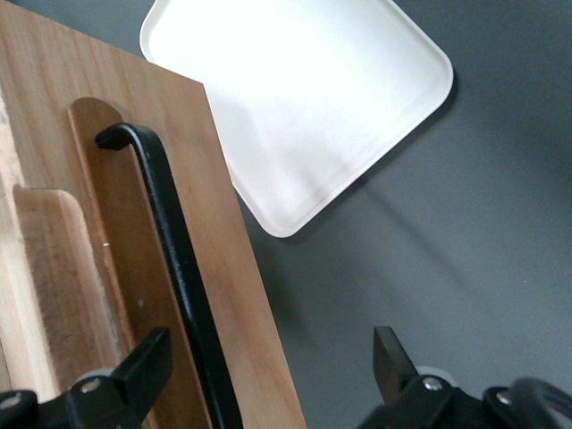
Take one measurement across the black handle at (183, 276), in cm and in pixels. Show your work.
Physical size ≈ 14.1 cm
Edges: (120, 123), (239, 410)
Size in the image = √((239 - 120)² + (410 - 123)²) = 311 px
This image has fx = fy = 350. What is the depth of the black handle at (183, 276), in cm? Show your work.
Distance from the camera = focal length · physical size / size in the image = 350 · 14.1 / 311 = 15.9 cm
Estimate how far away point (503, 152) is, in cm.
31.7
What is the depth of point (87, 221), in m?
0.15
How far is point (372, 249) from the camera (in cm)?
38.3
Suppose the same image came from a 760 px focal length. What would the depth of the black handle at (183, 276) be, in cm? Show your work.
Distance from the camera = focal length · physical size / size in the image = 760 · 14.1 / 311 = 34.5 cm
